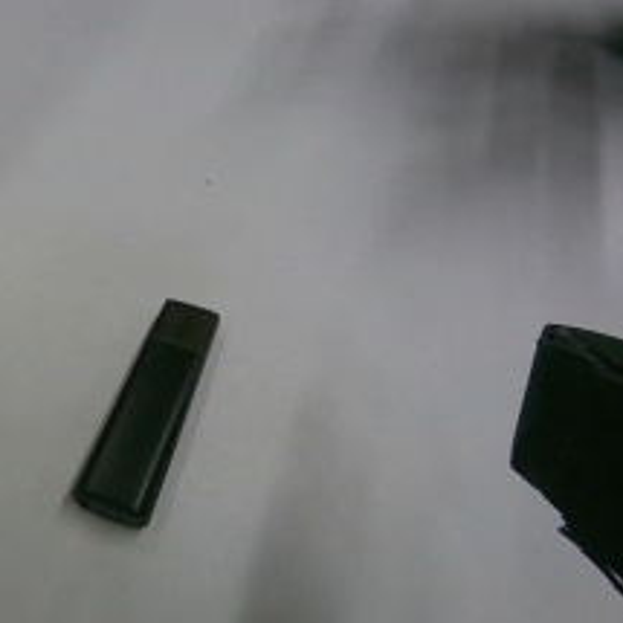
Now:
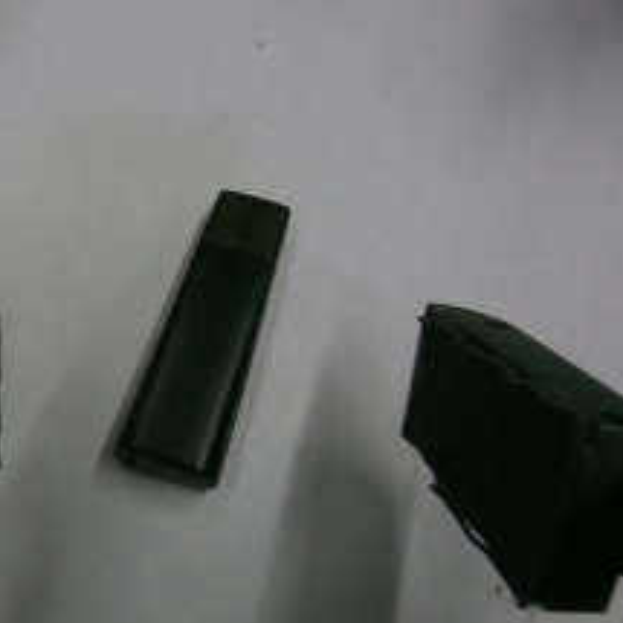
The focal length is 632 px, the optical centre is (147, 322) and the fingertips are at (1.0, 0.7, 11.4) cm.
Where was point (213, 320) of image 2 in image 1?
[154, 398]
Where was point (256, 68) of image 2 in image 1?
[206, 199]
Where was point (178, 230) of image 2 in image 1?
[134, 329]
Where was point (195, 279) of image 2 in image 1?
[142, 366]
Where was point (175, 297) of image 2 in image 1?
[126, 379]
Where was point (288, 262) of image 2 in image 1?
[217, 356]
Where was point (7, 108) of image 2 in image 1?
[6, 229]
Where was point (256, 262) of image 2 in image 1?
[190, 355]
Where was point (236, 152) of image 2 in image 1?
[183, 269]
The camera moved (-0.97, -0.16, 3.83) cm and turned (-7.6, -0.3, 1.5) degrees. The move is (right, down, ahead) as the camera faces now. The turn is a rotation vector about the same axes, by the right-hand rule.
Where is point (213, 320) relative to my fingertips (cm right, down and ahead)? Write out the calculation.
In image 1: (154, 398)
Lens distortion: small
Without the rotation = (154, 398) rotated by (7.6, 0.3, -1.5) degrees = (158, 314)
Disparity in x = 158 - 213 = -55 px
Pixels from centre = 158 - 147 = 11 px
Depth = (focal length * move right - pixels from centre * move ahead) / disparity = (632 * (-0.97) - 11 * 3.83) / (-55) = (-613.04 - 42.13) / (-55) = -655.17 / (-55) = 11.9 cm
Right of the camera = (x - centre x) * depth / focal length = (213 - 147) * 11.9 / 632 = 1.2 cm
Down from the camera = (y - centre y) * depth / focal length = (320 - 322) * 11.9 / 632 = 0.0 cm
From the fingertips = (right, down, depth) - fingertips = (1.2, 0.0, 11.9) - (1.0, 0.7, 11.4) = (0.2, -0.7, 0.5) cm
Between the fingers? maybe
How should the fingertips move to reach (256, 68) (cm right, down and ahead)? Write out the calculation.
In image 1: (206, 199)
Lens distortion: small
Without the rotation = (206, 199) rotated by (7.6, 0.3, -1.5) degrees = (207, 107)
Disparity in x = 207 - 256 = -49 px
Pixels from centre = 207 - 147 = 60 px
Depth = (focal length * move right - pixels from centre * move ahead) / disparity = (632 * (-0.97) - 60 * 3.83) / (-49) = (-613.04 - 229.8) / (-49) = -842.84 / (-49) = 17.2 cm
Right of the camera = (x - centre x) * depth / focal length = (256 - 147) * 17.2 / 632 = 3.0 cm
Down from the camera = (y - centre y) * depth / focal length = (68 - 322) * 17.2 / 632 = -6.9 cm
From the fingertips = (right, down, depth) - fingertips = (3.0, -6.9, 17.2) - (1.0, 0.7, 11.4) = (2.0, -7.6, 5.8) cm
Between the fingers? no
